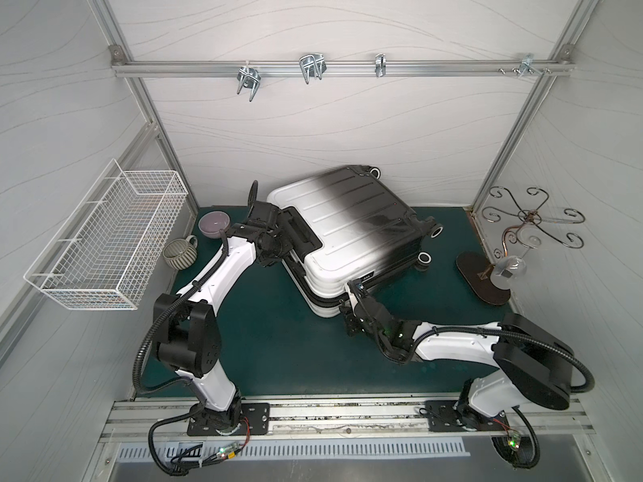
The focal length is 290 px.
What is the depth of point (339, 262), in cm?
78.5
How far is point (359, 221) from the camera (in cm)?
88.7
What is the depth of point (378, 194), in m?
0.963
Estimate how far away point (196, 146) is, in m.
1.042
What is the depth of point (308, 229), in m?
0.851
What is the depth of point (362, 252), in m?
0.796
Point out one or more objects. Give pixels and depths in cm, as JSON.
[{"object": "metal scroll glass stand", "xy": [472, 268], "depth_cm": 106.7}]
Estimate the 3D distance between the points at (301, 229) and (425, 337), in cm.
45.1
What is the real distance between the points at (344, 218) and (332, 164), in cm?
31.6
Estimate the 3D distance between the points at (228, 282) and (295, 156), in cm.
66.8
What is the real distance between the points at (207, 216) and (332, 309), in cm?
61.3
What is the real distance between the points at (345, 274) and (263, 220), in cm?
25.2
